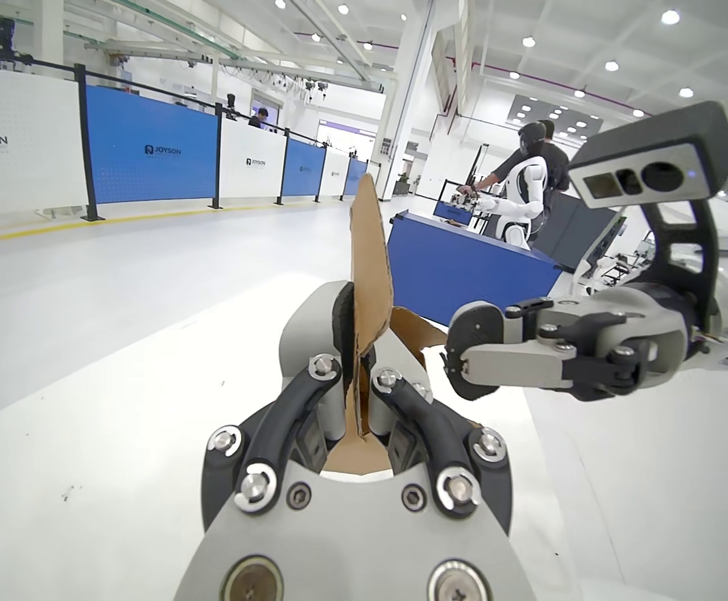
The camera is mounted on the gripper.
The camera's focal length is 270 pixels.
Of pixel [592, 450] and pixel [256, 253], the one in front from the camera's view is pixel [592, 450].
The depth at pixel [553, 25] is 5.64 m.
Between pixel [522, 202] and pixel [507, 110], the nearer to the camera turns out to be pixel [522, 202].
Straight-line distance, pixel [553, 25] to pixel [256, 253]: 8.89 m.
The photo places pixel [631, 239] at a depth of 6.32 m.
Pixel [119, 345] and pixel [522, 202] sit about 2.62 m from each other.
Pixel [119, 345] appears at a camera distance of 1.16 m.
